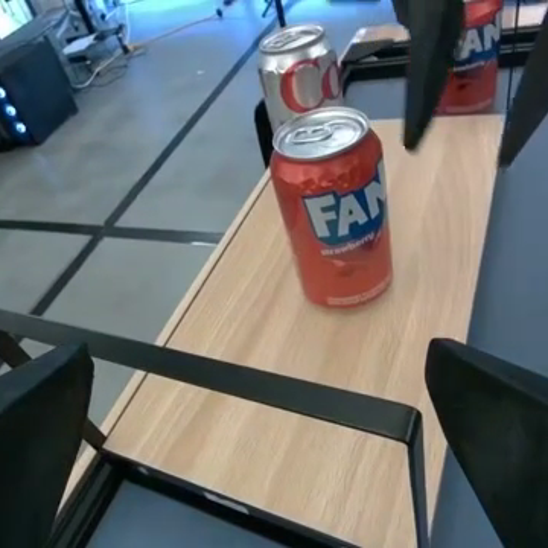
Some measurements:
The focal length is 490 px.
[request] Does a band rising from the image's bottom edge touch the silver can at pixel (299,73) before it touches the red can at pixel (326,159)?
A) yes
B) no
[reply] B
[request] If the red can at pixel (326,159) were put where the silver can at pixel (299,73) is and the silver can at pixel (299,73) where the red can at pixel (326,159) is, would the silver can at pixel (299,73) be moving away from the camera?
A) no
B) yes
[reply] A
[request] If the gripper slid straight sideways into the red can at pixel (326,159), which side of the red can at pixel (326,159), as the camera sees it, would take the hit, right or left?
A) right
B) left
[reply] B
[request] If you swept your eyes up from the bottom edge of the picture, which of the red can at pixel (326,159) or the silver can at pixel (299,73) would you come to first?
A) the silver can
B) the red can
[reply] B
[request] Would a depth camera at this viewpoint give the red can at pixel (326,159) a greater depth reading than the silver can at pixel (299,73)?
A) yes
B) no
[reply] B
